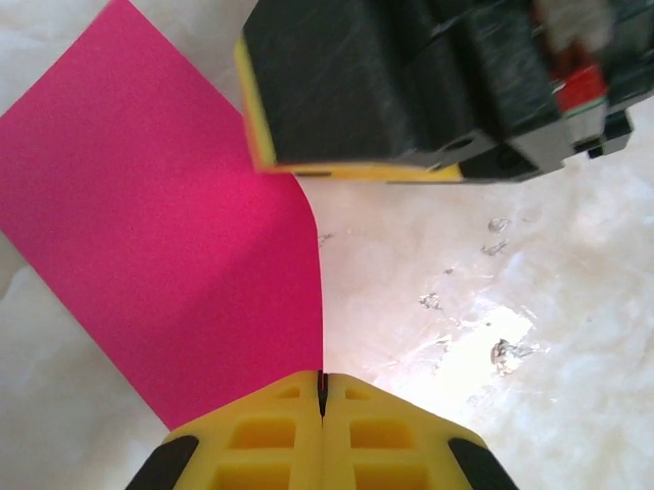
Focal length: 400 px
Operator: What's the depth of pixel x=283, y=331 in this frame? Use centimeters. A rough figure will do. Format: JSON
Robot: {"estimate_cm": 16}
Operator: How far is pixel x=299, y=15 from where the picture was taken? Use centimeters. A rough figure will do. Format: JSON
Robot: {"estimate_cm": 9}
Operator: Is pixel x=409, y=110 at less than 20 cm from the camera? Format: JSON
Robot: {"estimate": true}
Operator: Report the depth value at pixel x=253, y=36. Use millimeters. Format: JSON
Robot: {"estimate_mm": 99}
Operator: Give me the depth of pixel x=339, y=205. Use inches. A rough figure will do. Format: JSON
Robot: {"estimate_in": 7}
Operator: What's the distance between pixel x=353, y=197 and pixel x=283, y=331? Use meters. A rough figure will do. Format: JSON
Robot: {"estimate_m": 0.06}
